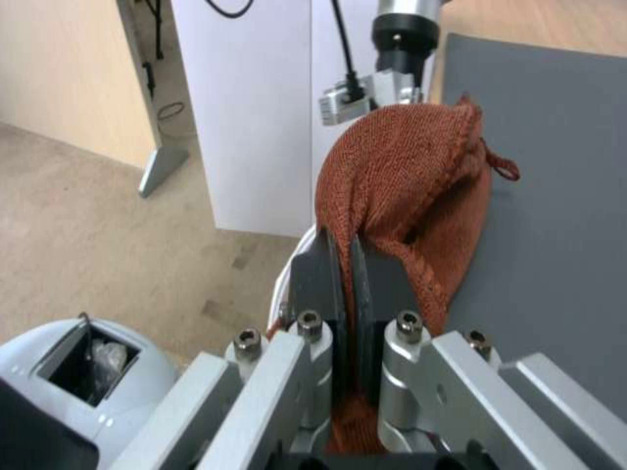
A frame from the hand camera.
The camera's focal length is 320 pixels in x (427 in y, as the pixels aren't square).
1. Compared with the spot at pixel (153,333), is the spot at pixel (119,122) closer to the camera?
No
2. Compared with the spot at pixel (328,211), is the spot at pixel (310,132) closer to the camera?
No
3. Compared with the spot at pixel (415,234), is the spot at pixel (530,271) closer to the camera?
No
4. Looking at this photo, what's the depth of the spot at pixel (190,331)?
103.1 cm
